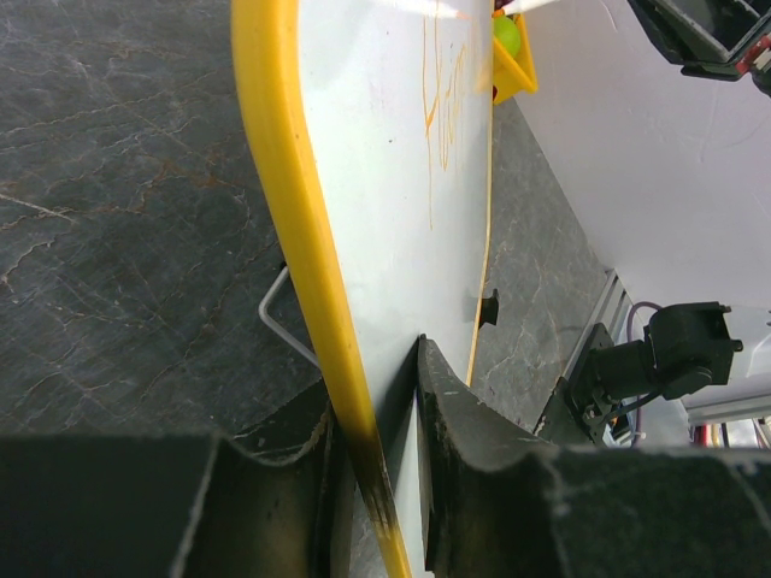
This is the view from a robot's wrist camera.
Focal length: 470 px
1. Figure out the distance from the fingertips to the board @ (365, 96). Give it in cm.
roughly 8.4 centimetres
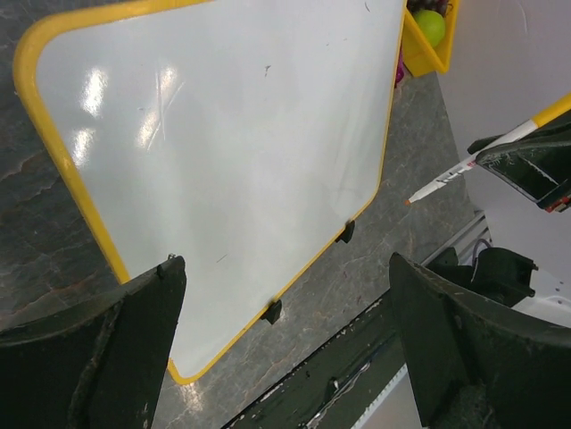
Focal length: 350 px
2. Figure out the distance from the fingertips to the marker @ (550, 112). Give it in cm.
roughly 29.2 centimetres
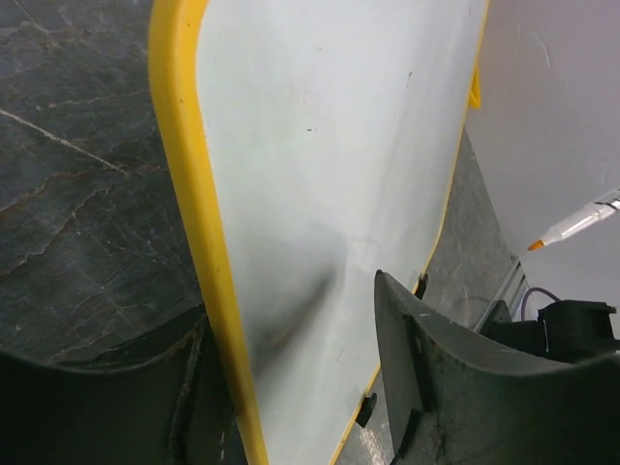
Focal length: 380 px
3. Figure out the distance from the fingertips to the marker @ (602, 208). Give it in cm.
roughly 14.8 centimetres
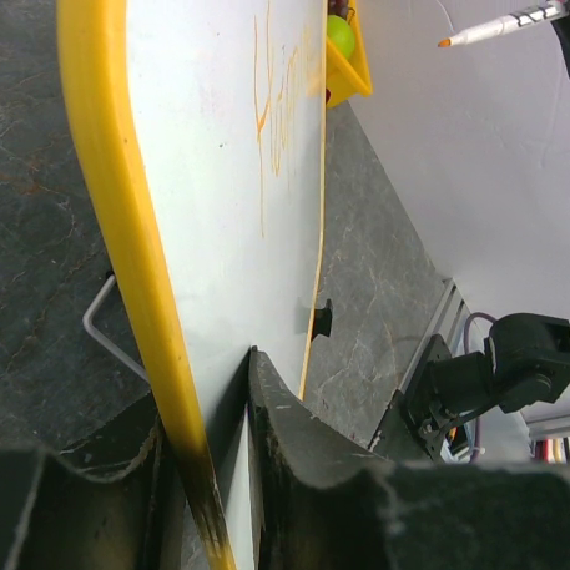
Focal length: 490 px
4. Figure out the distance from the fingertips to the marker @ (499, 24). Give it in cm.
roughly 25.7 centimetres
